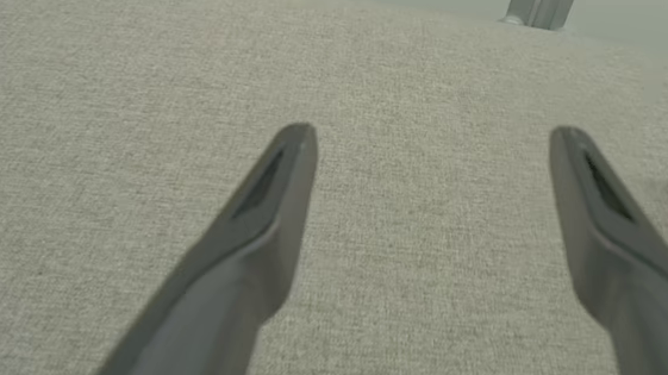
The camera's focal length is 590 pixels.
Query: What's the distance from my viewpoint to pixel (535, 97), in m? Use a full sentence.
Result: Relative to the camera, pixel (535, 97) sits at a depth of 0.320m.
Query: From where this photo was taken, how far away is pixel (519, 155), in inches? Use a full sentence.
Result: The z-distance from the camera to pixel (519, 155) is 10.9in.
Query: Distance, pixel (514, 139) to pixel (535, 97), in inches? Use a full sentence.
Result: Measured in 3D, the distance from pixel (514, 139) to pixel (535, 97) is 2.0in.
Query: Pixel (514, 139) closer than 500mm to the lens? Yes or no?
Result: Yes.
